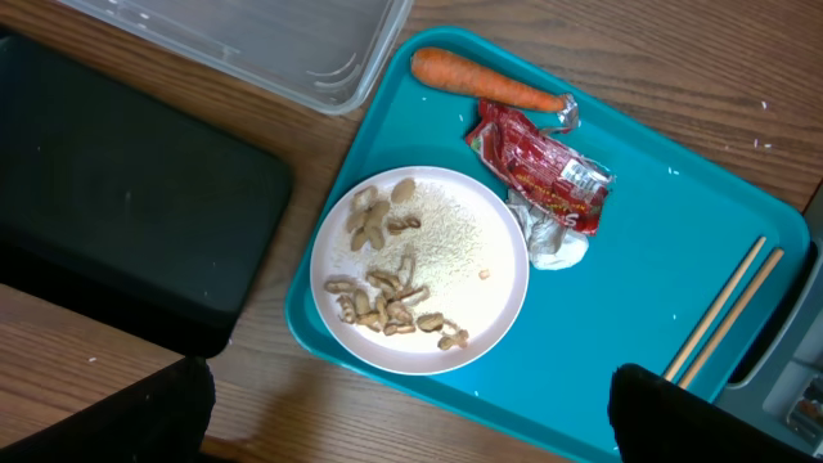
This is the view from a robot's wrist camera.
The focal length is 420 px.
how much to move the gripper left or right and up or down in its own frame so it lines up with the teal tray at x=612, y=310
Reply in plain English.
It's 19 centimetres right and 17 centimetres down in the gripper's frame.
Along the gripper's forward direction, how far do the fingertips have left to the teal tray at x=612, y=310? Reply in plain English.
The teal tray: 25 centimetres.
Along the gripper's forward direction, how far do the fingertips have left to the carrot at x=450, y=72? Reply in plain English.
The carrot: 27 centimetres.
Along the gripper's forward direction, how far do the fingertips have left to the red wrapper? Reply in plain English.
The red wrapper: 26 centimetres.
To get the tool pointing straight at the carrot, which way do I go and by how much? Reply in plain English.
3 centimetres right and 4 centimetres up.
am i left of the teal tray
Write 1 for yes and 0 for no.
1
